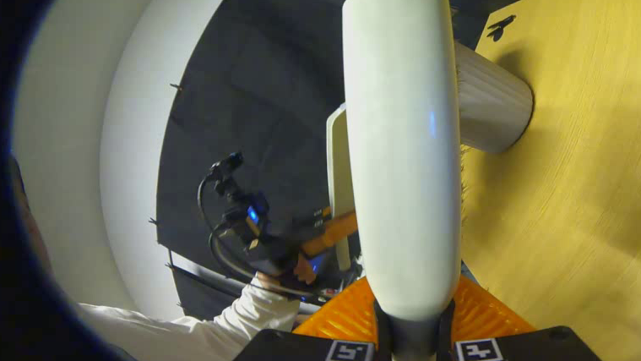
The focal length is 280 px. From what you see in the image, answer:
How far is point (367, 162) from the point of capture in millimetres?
84

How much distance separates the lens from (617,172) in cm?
17.8

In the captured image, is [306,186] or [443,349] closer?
[443,349]

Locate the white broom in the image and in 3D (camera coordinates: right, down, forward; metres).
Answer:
(401, 145), at (0.023, -0.011, 0.076)

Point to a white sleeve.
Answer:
[205,336]

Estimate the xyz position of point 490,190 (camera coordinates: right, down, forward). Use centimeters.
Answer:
(35.3, 3.2, 48.9)

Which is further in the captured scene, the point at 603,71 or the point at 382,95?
the point at 603,71

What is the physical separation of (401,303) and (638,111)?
379 mm

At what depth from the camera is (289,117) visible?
141.0 cm

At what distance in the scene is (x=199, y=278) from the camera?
6.205 ft

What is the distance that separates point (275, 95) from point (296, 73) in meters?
0.175

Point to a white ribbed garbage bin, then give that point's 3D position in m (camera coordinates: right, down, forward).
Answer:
(495, 102), at (0.302, -0.155, 0.385)

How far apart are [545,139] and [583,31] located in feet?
0.846

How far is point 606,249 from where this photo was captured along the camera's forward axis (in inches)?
6.87

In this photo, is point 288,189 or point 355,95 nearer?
point 355,95

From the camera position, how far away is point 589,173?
0.749 feet

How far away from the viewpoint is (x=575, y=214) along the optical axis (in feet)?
0.802

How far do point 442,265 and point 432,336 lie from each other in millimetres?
43

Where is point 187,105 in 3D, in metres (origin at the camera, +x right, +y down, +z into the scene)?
(-0.900, -0.491, 1.546)

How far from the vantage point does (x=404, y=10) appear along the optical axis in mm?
66
